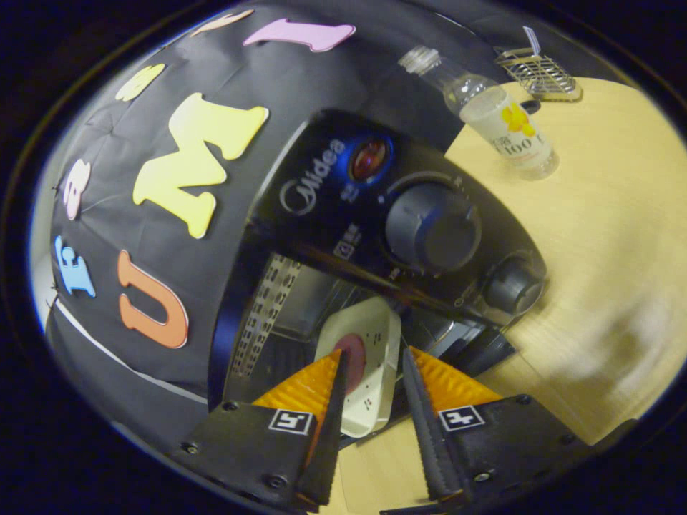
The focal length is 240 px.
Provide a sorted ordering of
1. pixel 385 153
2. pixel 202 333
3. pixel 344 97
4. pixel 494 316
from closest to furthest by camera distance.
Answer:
pixel 385 153, pixel 494 316, pixel 344 97, pixel 202 333

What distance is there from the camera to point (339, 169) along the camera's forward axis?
0.071m

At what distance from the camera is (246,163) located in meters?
0.433

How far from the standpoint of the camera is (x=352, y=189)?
0.245 ft

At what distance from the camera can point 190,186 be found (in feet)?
1.422

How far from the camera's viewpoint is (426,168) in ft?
0.247

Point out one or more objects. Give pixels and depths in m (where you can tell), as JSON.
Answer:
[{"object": "bottle", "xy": [503, 121], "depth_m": 0.129}, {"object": "oven", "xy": [338, 236], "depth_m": 0.081}, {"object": "plate", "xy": [374, 357]}]

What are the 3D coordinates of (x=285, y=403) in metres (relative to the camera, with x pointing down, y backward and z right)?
(0.068, -0.075, -0.026)

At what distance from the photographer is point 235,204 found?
463 millimetres

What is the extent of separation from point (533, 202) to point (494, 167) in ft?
0.347

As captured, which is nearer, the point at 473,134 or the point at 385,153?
the point at 385,153

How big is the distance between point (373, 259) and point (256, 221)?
1.81 inches

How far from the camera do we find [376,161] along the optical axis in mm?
72

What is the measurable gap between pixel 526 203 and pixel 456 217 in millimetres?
184

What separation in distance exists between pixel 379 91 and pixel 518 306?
0.539m

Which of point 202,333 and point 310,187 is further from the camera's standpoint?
point 202,333

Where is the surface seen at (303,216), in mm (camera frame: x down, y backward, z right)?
(-16, -76, -14)

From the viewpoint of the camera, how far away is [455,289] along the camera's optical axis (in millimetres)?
101
